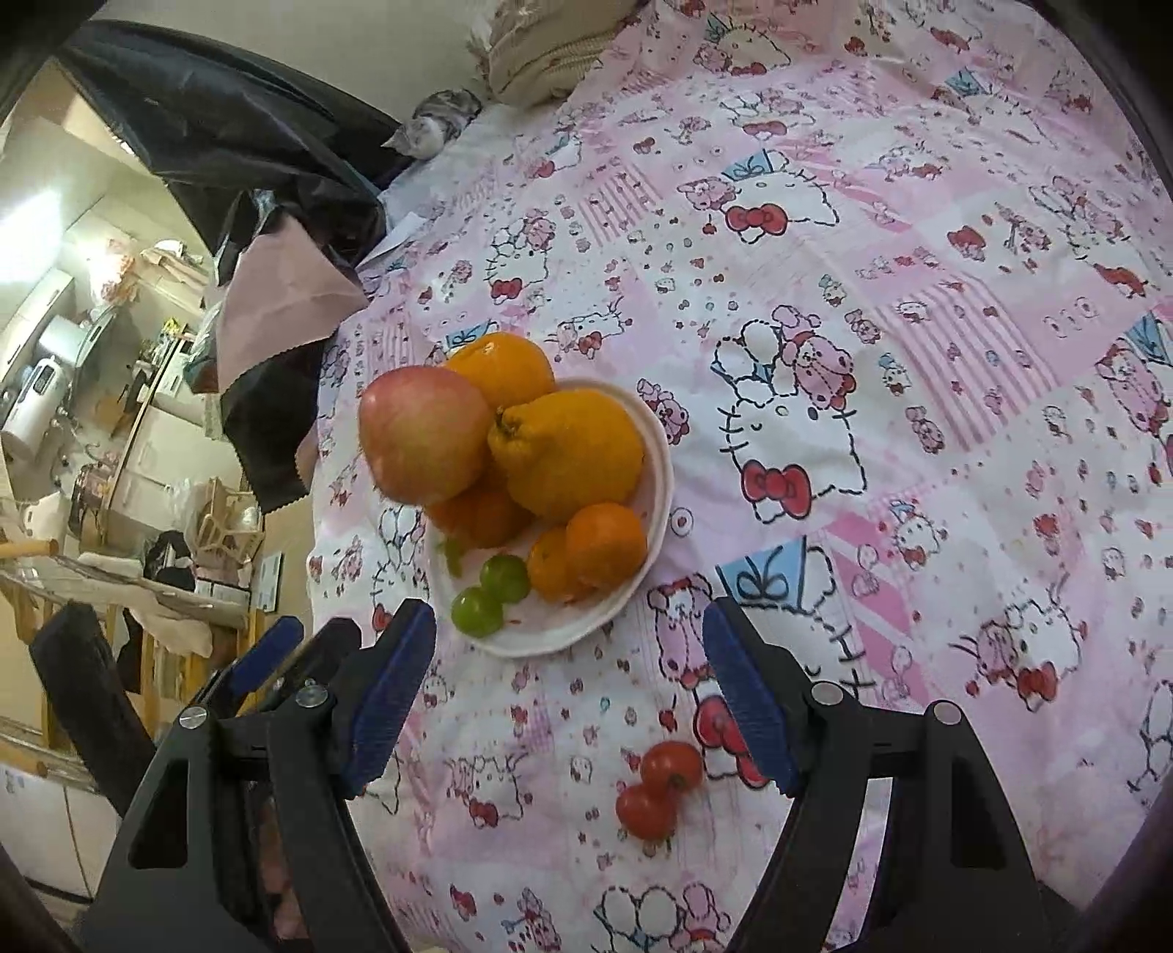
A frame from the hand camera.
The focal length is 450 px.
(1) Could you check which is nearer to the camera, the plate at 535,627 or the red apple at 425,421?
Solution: the red apple
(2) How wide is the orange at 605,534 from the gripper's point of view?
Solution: about 42 millimetres
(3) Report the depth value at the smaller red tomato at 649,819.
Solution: about 182 millimetres
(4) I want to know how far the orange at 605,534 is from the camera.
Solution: about 228 millimetres
